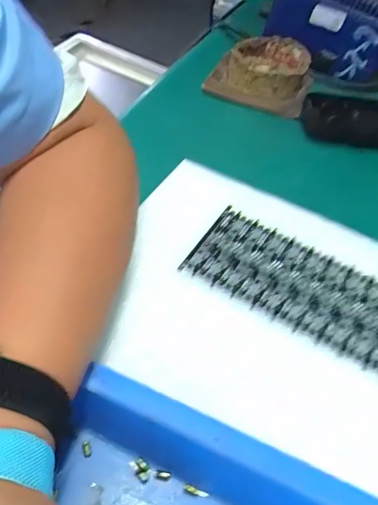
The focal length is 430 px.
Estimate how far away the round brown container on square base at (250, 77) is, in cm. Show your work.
Edges: (203, 83), (301, 111)
Physical span ≈ 11.7 cm
Apparent span = √((301 − 203)² + (111 − 83)²) = 102 px
Depth = focal length × physical span ÷ apparent span = 430 × 11.7 ÷ 102 = 49.3 cm
